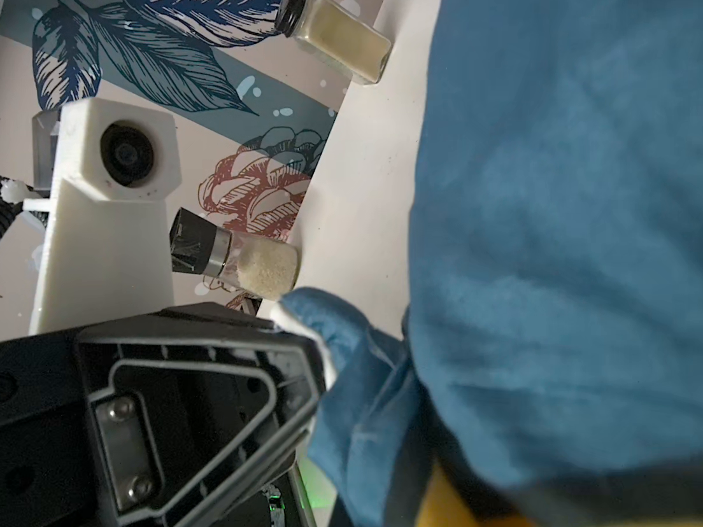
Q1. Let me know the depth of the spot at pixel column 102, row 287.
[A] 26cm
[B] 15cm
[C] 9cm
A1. B

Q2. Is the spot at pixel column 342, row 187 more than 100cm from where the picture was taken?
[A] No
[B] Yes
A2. A

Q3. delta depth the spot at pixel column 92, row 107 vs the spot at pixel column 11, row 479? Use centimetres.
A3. 2cm

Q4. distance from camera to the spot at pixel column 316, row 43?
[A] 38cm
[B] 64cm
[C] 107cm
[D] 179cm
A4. A

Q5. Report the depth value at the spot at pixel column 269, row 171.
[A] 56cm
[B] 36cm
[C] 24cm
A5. A

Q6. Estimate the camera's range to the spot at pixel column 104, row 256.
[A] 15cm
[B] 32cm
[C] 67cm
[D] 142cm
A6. A

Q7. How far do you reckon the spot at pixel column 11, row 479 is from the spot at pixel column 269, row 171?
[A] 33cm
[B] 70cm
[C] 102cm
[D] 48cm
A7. D

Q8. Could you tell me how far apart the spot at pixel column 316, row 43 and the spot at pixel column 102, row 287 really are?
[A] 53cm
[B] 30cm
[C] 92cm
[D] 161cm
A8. B

